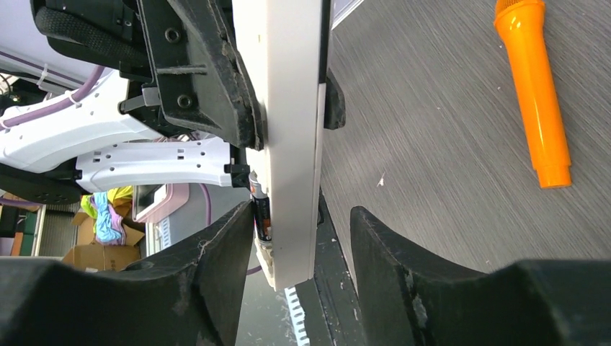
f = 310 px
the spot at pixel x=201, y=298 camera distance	75 millimetres
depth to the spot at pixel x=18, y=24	508 millimetres
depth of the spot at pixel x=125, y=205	2365 millimetres
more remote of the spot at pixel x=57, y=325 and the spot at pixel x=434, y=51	The spot at pixel x=434, y=51
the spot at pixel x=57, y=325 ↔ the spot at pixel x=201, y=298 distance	40 millimetres
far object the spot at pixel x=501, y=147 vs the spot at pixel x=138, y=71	The spot at pixel x=501, y=147
